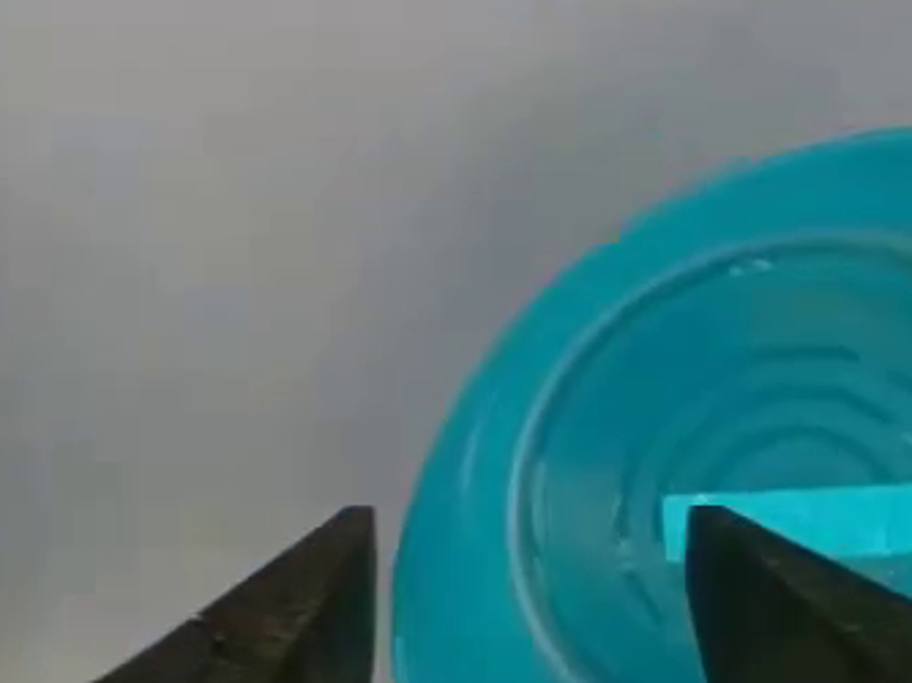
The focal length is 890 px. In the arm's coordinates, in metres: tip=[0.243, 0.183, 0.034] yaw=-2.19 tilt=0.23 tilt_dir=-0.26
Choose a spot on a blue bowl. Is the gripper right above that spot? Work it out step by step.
Blue bowl: at (804, 441)
Where the gripper would land: (533, 500)
Offset right in the image ≈ 0.040 m
Offset up in the image ≈ 0.010 m
Image right, in the arm's axes = (cos(yaw), sin(yaw)) = (cos(-2.19), sin(-2.19)) = (-0.580, -0.814)
Image up, in the arm's axes = (-sin(yaw), cos(yaw)) = (0.814, -0.580)
Move = offset right × image right + offset up × image up = 0.040 × (-0.580, -0.814) + 0.010 × (0.814, -0.580) = (-0.015, -0.038) m
Goal = tip + move = (0.243, 0.183) + (-0.015, -0.038) = (0.228, 0.145) m
Distance to move = √((-0.015)² + (-0.038)²) = 0.041 m
Lined up (within 0.02 m)? 0.041 ≥ 0.02, so no
